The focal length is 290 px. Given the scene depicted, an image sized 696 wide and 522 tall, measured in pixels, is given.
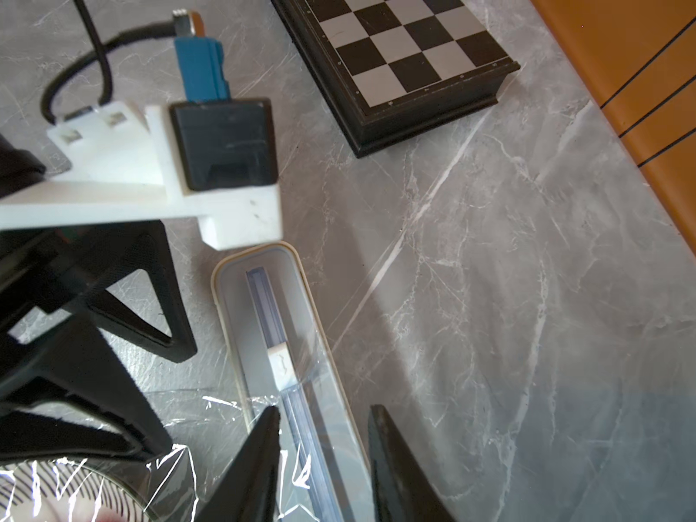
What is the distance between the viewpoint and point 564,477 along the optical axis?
0.208 meters

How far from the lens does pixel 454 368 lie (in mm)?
224

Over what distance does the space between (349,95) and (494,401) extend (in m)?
0.252

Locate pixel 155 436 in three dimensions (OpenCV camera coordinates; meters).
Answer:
(-0.087, 0.074, 0.127)

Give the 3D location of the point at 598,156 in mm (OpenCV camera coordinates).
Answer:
(238, -94, 300)

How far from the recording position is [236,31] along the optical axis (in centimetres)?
32.0

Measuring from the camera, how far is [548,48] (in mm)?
346

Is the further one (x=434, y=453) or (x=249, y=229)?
(x=434, y=453)

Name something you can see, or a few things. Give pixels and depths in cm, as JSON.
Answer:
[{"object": "box", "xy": [291, 307], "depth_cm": 16.3}, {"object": "white bracket", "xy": [168, 189], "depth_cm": 8.3}]

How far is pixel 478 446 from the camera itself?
0.685 feet

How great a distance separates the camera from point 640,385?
23.3 cm

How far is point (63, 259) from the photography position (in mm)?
93

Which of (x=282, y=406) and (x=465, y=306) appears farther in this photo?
(x=465, y=306)

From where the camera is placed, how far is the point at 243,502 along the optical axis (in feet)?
0.195

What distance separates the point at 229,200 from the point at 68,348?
0.214 ft

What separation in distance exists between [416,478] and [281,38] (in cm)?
38.9

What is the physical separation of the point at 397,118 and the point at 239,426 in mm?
259

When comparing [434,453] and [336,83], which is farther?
[336,83]
